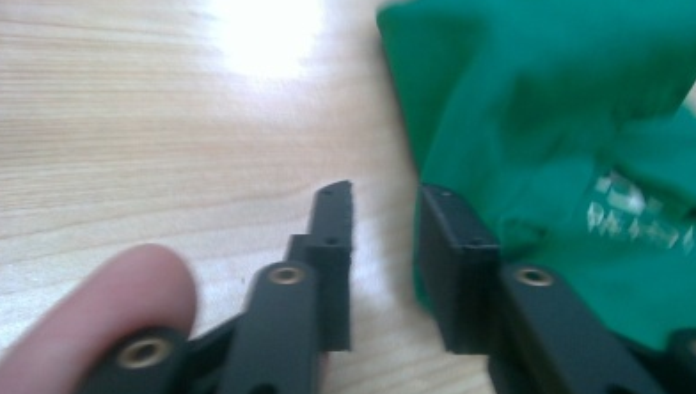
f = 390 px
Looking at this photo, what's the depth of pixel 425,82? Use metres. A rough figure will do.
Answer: 0.17
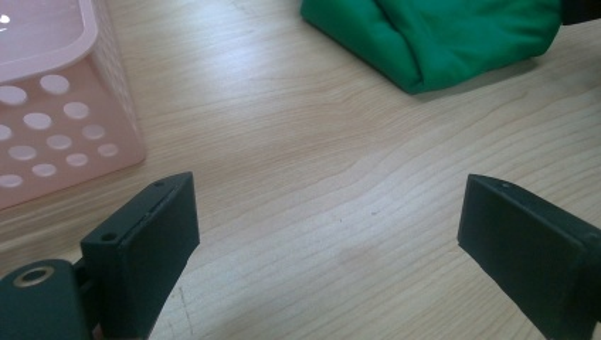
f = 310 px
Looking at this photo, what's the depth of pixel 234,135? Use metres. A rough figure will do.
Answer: 0.20
